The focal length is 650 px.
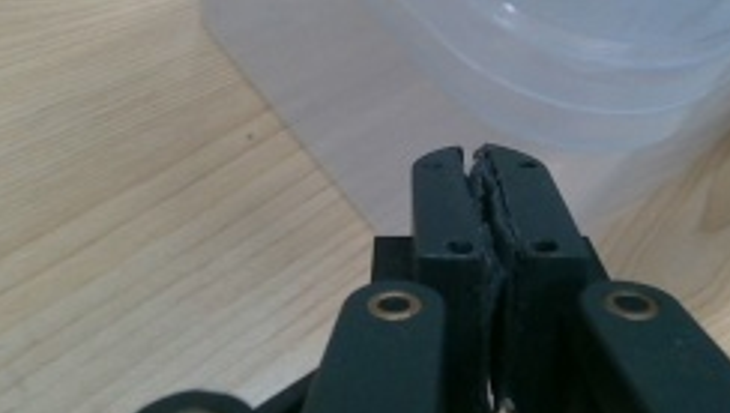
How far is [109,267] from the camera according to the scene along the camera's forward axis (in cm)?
19.7

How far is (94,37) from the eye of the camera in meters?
0.24

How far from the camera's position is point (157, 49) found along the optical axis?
0.24 meters

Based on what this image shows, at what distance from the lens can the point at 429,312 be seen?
0.231ft

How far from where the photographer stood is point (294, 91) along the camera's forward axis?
0.22 meters

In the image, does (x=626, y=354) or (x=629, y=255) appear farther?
(x=629, y=255)

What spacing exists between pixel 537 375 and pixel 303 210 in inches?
5.54

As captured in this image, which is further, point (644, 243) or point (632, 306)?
point (644, 243)

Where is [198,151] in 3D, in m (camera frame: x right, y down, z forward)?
(-0.055, -0.019, 0.221)

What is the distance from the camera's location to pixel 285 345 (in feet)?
0.61

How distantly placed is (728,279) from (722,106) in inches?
3.13

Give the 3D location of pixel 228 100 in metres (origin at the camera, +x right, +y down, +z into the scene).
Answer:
(-0.048, -0.038, 0.233)

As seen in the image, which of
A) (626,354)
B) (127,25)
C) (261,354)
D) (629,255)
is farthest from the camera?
(127,25)

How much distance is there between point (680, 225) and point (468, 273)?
166 mm

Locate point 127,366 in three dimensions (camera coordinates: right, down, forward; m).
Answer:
(-0.064, 0.043, 0.182)

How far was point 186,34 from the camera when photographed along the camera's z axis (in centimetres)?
24.8

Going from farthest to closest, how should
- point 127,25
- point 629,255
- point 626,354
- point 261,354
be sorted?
1. point 127,25
2. point 629,255
3. point 261,354
4. point 626,354

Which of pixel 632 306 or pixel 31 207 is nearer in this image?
pixel 632 306

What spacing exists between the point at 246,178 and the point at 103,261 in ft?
0.16

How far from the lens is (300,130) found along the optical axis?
0.729 ft

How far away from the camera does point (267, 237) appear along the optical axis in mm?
205

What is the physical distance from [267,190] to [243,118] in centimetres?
3.1

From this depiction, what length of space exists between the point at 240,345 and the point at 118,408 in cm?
3.4
